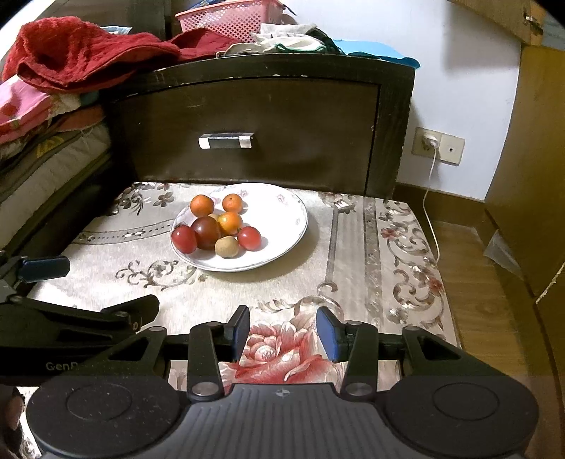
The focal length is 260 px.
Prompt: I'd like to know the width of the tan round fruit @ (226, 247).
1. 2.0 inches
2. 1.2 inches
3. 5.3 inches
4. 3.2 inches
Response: 2. 1.2 inches

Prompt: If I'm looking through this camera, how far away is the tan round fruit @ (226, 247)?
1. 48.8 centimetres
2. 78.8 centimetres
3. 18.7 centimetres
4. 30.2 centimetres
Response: 4. 30.2 centimetres

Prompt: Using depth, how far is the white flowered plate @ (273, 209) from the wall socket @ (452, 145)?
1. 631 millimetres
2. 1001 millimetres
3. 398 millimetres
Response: 1. 631 millimetres

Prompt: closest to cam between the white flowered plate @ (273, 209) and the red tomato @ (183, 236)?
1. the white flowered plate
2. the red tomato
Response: 2. the red tomato

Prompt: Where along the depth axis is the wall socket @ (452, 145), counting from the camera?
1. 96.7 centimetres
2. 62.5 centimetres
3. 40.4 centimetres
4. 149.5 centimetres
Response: 2. 62.5 centimetres

